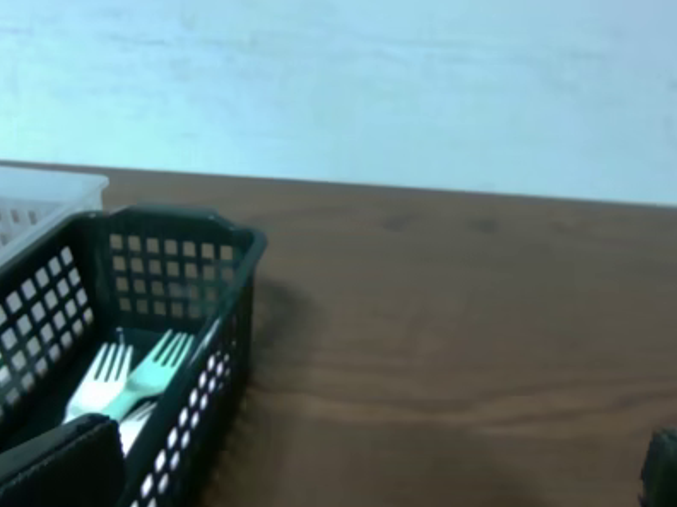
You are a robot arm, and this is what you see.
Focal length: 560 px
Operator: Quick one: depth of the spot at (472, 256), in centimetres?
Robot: 49.2
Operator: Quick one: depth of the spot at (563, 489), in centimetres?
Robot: 28.4
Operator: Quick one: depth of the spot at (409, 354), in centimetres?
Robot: 37.8
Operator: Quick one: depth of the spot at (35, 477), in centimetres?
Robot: 7.9
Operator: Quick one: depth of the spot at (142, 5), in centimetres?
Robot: 54.7
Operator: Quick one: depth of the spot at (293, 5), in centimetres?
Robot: 53.0
